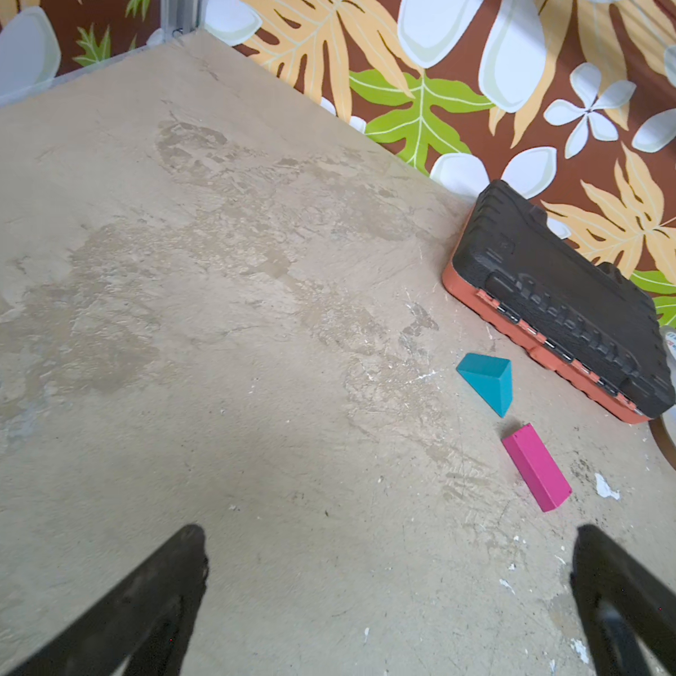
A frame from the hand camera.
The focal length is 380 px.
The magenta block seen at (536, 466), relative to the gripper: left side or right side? Right for the magenta block seen at (536, 466).
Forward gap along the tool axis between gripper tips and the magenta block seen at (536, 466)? About 6.6 in along the axis.
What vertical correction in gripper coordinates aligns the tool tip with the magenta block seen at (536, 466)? It's 5.5 in down.
